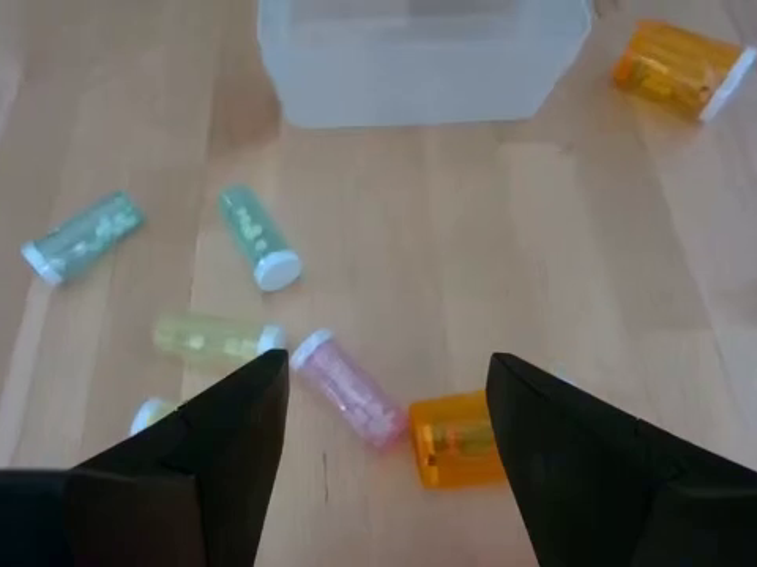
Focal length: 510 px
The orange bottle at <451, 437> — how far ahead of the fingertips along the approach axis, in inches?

3.4 inches forward.

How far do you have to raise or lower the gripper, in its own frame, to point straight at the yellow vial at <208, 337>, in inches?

Go 2.1 inches down.

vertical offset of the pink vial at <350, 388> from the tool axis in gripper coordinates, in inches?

Move 2.8 inches down.

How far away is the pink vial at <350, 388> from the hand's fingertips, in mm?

roughly 133 millimetres

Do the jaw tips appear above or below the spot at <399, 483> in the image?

In the image, the jaw tips are above the spot at <399, 483>.

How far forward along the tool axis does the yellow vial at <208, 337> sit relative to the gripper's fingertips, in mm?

Estimated 134 millimetres.

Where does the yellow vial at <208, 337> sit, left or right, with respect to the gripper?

Left!

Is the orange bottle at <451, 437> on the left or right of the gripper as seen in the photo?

Should be right.

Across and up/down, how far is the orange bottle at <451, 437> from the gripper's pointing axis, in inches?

Shift 1.4 inches right and 3.1 inches down.

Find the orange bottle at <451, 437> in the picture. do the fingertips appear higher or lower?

The fingertips are higher in the picture.

